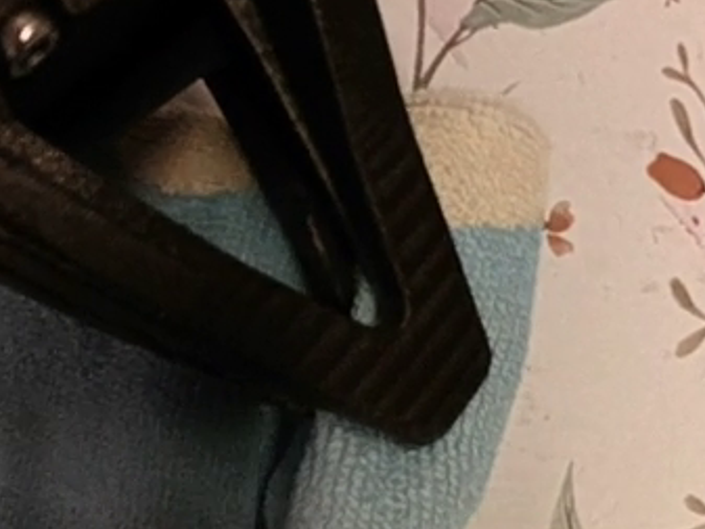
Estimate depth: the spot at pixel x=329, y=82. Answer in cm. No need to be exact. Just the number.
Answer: 8
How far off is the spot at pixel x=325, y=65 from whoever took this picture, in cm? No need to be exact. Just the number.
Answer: 8
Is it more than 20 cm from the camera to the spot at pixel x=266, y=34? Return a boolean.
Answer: False
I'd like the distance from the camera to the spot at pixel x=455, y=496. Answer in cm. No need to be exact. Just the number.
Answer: 8
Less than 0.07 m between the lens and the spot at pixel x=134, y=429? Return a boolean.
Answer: False
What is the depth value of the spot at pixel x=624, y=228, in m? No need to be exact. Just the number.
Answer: 0.11
